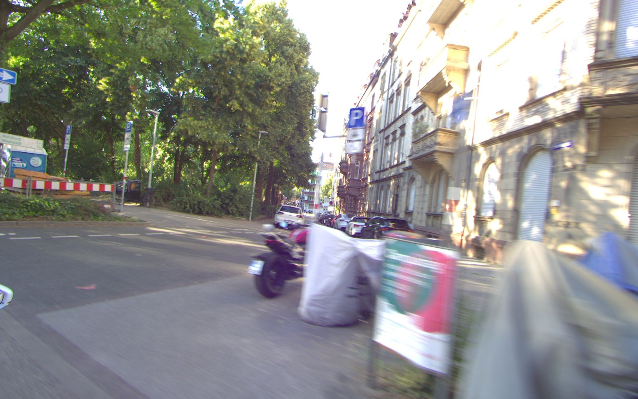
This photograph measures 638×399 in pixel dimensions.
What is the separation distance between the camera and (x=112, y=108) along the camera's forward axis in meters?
17.8

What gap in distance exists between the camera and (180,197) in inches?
739

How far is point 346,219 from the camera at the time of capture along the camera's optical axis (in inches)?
1055

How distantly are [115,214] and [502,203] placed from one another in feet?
44.4

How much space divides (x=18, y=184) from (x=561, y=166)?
52.4ft

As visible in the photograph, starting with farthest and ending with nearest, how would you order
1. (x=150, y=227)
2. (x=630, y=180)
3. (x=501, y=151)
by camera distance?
(x=501, y=151) → (x=150, y=227) → (x=630, y=180)

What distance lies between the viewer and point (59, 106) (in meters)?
22.2

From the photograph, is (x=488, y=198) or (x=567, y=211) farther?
(x=488, y=198)

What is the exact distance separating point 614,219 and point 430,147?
8450 millimetres

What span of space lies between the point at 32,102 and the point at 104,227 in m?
18.3

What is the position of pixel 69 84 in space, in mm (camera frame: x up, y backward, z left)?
(7768, -21472, 16455)

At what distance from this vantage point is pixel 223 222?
50.8 feet

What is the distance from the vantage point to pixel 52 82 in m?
20.7

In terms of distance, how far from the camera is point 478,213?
13099 mm

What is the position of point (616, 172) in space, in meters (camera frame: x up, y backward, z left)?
(0.86, -8.14, -7.35)

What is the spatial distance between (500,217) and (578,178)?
3136mm

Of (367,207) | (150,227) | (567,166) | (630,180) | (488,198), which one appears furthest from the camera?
(367,207)

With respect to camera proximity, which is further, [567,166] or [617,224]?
[567,166]

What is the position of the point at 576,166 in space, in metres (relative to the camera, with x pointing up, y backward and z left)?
(1.07, -8.67, -6.78)

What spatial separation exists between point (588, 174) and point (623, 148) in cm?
87

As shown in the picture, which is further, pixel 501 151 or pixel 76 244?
pixel 501 151

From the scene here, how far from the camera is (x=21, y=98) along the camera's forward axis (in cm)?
2054

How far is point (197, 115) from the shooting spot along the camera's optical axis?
17552 millimetres
